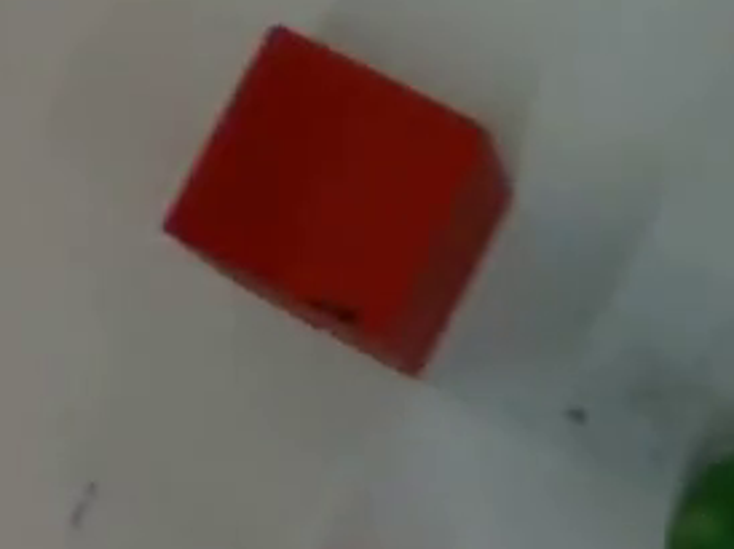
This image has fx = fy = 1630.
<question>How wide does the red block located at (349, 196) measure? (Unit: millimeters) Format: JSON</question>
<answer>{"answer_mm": 61}</answer>
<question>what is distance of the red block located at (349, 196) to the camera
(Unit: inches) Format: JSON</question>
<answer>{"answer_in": 12.5}</answer>
